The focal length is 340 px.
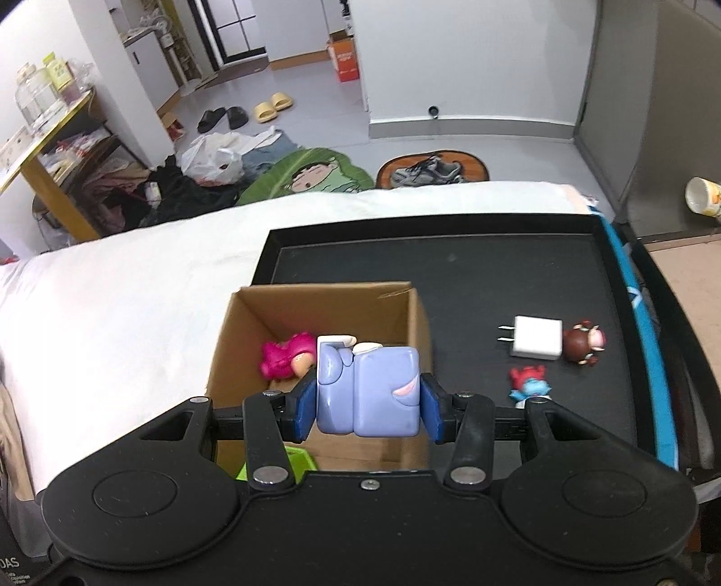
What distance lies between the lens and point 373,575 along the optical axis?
0.035m

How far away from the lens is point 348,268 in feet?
1.282

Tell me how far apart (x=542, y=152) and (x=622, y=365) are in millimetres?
1212

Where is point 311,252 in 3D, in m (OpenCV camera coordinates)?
(-0.075, -0.059, 0.414)

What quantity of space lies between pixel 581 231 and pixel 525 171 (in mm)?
929

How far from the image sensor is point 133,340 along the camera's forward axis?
1.268 ft

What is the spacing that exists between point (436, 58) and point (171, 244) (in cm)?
112.9

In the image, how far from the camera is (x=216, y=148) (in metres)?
1.085

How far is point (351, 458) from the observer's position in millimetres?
272

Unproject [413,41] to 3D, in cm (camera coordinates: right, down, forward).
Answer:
(15.7, -94.6, 95.9)

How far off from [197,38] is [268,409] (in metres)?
3.375

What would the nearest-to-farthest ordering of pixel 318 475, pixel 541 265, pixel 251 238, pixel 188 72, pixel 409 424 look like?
pixel 318 475 → pixel 409 424 → pixel 541 265 → pixel 251 238 → pixel 188 72

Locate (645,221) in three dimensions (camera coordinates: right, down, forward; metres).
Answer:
(0.456, -0.130, 0.410)

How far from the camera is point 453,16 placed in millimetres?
845

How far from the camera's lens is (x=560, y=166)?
3.677ft

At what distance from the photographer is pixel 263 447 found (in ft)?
0.219

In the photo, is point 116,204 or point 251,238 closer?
point 251,238

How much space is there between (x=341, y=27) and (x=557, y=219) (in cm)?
226.9

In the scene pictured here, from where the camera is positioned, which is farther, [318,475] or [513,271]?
[513,271]

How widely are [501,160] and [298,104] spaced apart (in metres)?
1.130

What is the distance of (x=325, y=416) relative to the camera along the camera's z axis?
4.70 inches

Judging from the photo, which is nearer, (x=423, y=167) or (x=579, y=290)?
(x=579, y=290)

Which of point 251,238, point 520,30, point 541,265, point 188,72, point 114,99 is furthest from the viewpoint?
point 188,72
